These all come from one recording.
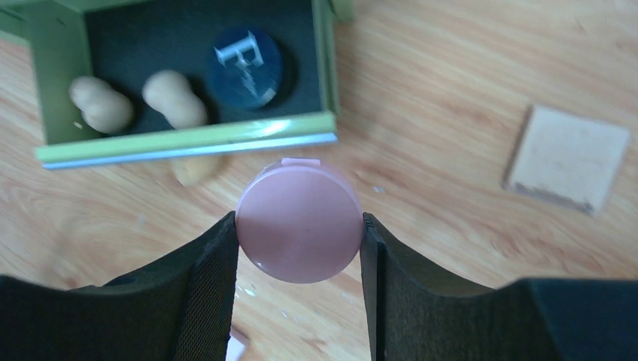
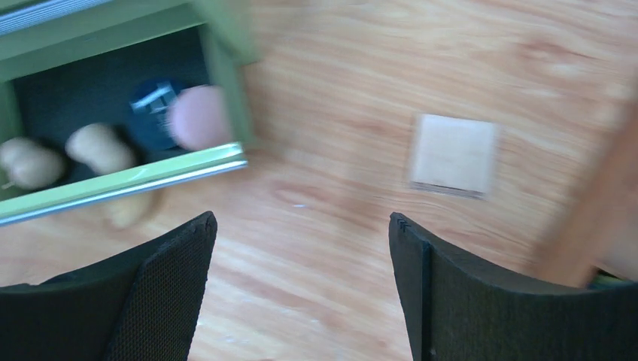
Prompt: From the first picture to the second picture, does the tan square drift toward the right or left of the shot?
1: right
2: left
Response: 2

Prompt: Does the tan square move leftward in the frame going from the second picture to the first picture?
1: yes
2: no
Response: 2

